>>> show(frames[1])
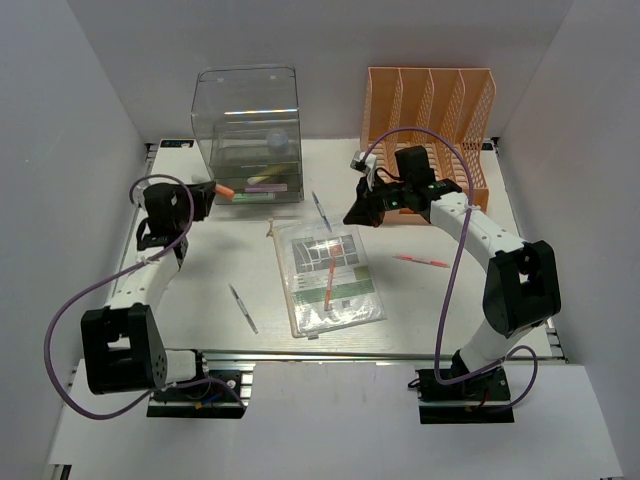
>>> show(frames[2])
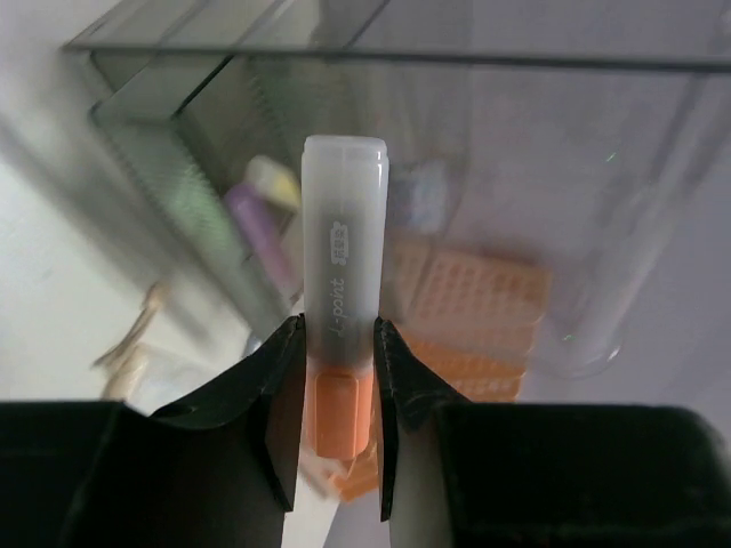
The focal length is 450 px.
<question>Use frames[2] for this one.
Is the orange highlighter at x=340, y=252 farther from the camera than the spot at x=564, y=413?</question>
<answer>Yes</answer>
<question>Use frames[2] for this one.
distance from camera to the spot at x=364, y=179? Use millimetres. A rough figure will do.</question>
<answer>120 millimetres</answer>
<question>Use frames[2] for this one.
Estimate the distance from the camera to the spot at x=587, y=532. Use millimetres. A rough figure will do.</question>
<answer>29 millimetres</answer>
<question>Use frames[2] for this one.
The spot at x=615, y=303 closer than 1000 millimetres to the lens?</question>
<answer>Yes</answer>
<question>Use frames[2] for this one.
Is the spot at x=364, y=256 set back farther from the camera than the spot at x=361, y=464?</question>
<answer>No</answer>
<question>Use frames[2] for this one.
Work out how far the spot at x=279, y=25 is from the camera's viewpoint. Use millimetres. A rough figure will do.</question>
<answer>200 millimetres</answer>
